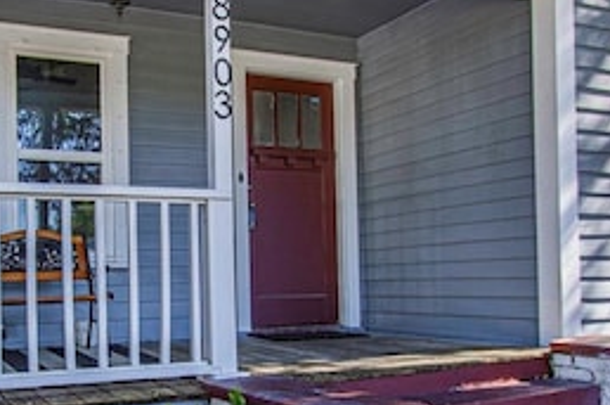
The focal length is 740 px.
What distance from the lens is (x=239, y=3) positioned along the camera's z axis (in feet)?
16.0

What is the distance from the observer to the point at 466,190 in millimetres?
4898

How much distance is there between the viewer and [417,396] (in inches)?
132

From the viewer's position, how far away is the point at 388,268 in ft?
17.8

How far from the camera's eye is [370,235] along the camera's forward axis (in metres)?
5.58

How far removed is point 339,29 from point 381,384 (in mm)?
3066

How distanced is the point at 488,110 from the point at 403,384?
2.09 m

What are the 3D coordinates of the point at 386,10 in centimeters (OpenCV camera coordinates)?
(51, -128, 529)

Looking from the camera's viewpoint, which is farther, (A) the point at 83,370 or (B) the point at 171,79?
(B) the point at 171,79

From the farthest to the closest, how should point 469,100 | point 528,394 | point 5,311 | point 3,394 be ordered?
point 469,100
point 5,311
point 528,394
point 3,394

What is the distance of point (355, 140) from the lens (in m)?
5.68

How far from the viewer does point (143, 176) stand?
4658 mm

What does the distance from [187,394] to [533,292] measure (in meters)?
2.38

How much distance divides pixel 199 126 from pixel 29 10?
1.29m

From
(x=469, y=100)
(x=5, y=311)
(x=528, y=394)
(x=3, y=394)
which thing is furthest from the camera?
(x=469, y=100)

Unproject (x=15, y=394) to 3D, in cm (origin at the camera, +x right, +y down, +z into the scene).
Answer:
(-109, 72, 262)

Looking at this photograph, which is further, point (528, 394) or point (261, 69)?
point (261, 69)

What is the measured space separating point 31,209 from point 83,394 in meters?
0.79

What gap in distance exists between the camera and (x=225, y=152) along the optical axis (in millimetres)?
3169

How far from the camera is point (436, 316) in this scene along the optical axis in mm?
5018

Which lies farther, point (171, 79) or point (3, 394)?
point (171, 79)

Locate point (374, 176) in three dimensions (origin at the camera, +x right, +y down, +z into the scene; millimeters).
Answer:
(470, -175, 5574)

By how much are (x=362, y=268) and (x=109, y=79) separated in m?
2.31
